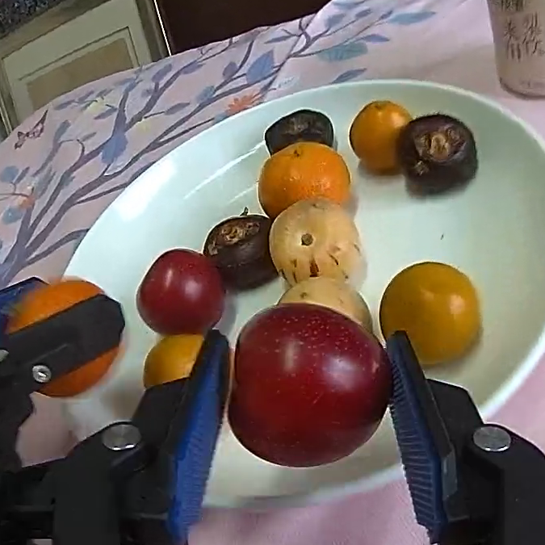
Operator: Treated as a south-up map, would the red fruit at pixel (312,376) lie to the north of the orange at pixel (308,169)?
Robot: Yes
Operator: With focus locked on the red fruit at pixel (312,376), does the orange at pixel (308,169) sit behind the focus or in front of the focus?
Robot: Behind the focus
